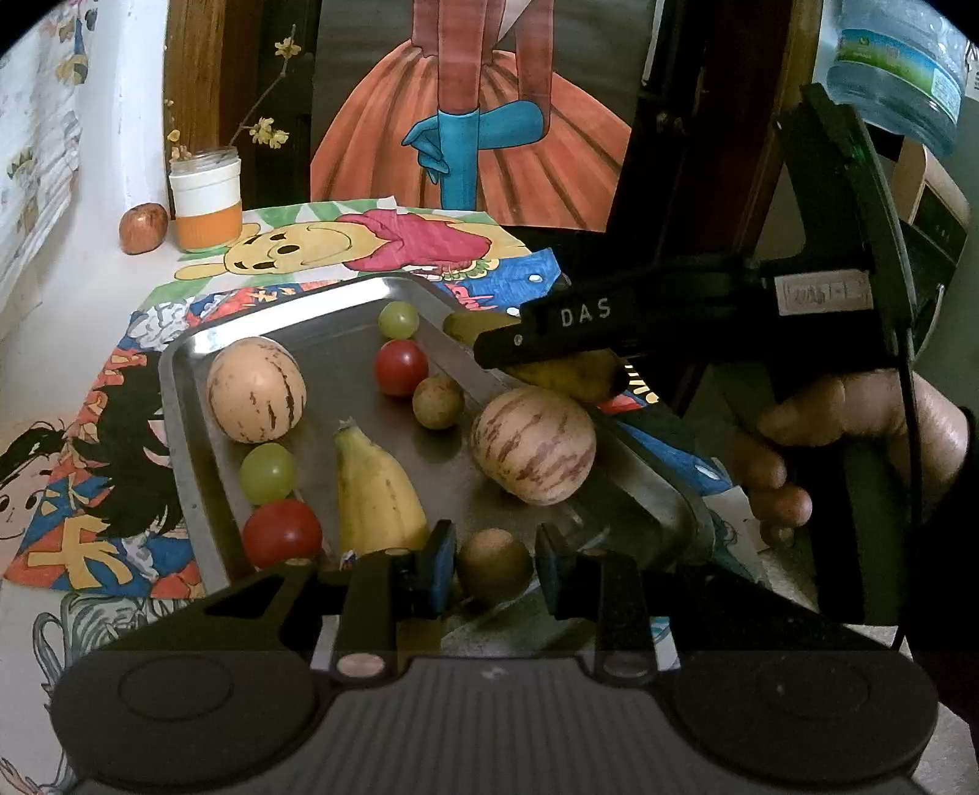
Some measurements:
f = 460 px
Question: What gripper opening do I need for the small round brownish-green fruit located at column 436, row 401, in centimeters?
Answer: Around 2.6 centimetres

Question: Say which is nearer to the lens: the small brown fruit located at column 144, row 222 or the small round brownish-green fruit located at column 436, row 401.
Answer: The small round brownish-green fruit

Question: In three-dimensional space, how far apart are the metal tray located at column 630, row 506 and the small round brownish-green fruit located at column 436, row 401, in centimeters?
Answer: Around 10.7 centimetres

